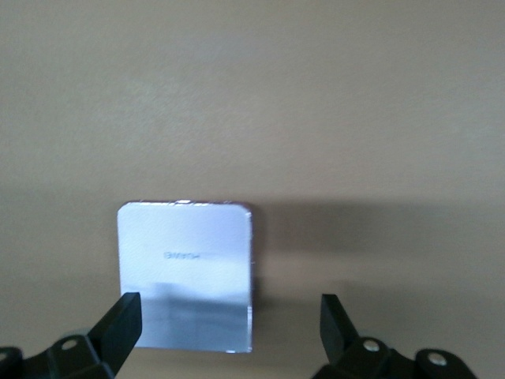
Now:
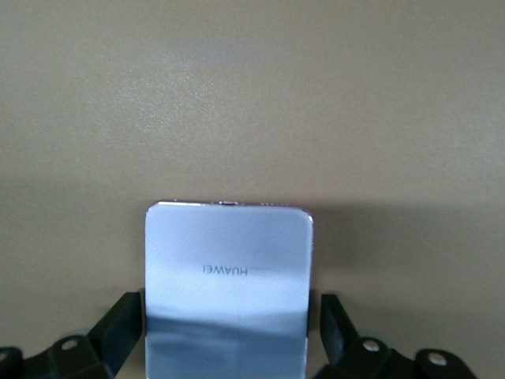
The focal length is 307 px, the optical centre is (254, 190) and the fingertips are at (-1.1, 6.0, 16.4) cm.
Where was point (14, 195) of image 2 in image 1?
[12, 200]
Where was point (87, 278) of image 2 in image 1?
[75, 266]
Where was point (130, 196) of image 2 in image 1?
[107, 198]
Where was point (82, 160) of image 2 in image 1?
[67, 170]
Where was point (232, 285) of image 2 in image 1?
[188, 267]
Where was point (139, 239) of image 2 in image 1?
[115, 233]
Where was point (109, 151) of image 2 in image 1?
[89, 161]
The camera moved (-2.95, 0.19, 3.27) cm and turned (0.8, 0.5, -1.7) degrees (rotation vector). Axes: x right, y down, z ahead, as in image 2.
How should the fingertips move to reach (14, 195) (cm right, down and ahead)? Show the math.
Same point in image 1: (12, 200)
Lens distortion: small
Without the rotation = (12, 200) rotated by (-0.8, -0.5, 1.7) degrees = (7, 197)
Parallax in x = 7 - 14 = -7 px, too small to triangulate
Depth by eye: about 15.1 cm
Right of the camera: about -12.0 cm
Down from the camera: about 0.2 cm
Offset = (right, down, depth) - fingertips = (-12.0, 0.2, 15.1) - (-1.1, 6.0, 16.4) = (-10.9, -5.8, -1.3) cm
Between the fingers? no
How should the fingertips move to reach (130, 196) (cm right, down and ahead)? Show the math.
Same point in image 1: (107, 198)
Lens distortion: small
Without the rotation = (107, 198) rotated by (-0.8, -0.5, 1.7) degrees = (103, 198)
Parallax in x = 103 - 130 = -27 px
Pixels from centre = 103 - 254 = -151 px
Depth = (focal length * move right - pixels from centre * move ahead) / parallax = (307 * (-2.95) - (-151) * 3.27) / (-27) = (-905.65 - (-493.77)) / (-27) = -411.88 / (-27) = 15.3 cm
Right of the camera = (x - centre x) * depth / focal length = (130 - 254) * 15.3 / 307 = -6.2 cm
Down from the camera = (y - centre y) * depth / focal length = (196 - 190) * 15.3 / 307 = 0.3 cm
Offset = (right, down, depth) - fingertips = (-6.2, 0.3, 15.3) - (-1.1, 6.0, 16.4) = (-5.1, -5.7, -1.1) cm
Between the fingers? no
